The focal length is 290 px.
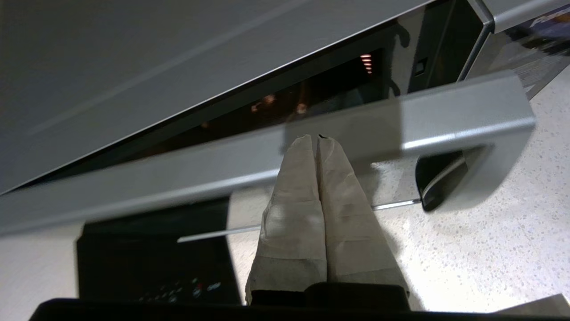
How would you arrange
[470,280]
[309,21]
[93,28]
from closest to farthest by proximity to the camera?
[309,21] → [93,28] → [470,280]

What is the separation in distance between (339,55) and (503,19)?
0.09m

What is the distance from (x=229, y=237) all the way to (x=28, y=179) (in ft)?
0.92

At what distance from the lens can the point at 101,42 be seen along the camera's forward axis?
250 mm

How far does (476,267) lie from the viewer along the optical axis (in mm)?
362

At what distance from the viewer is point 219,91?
0.19m

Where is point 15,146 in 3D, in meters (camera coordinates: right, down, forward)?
(-0.234, -0.014, 0.244)

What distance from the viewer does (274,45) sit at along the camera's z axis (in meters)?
0.19

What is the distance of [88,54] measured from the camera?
0.25 m

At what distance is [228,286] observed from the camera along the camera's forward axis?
0.44m

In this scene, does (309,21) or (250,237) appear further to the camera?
(250,237)

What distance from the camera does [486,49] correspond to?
6.56 inches

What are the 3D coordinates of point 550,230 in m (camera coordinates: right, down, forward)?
(0.331, 0.085, 0.350)

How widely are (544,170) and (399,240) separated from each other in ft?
0.69

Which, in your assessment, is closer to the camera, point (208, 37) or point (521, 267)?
point (208, 37)

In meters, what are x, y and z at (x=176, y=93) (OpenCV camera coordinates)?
(-0.079, -0.049, 0.204)

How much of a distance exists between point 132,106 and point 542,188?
47.9cm

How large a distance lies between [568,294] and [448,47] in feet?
1.15

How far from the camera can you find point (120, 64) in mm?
233

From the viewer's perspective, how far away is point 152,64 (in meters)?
0.22

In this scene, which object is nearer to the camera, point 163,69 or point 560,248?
point 163,69

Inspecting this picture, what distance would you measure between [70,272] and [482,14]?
2.322 ft

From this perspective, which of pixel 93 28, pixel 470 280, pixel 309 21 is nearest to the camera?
pixel 309 21
